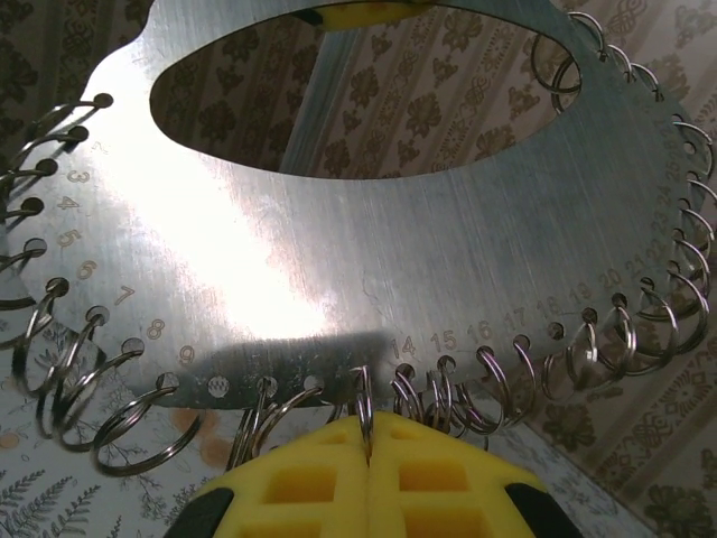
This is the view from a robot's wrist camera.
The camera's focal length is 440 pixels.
**Question:** Which is closer to the camera if you compare pixel 170,506 and pixel 183,136?
**Answer:** Pixel 170,506.

**Question:** How far off is pixel 527,57 from whoever took this picture?
**Answer:** ~59.6 centimeters.

**Question:** Which one's nearer, pixel 583,493 or pixel 236,363?
**Answer:** Pixel 236,363.

**Question:** From this vantage point, how far off is pixel 149,223?
**Answer:** ~9.4 centimeters.

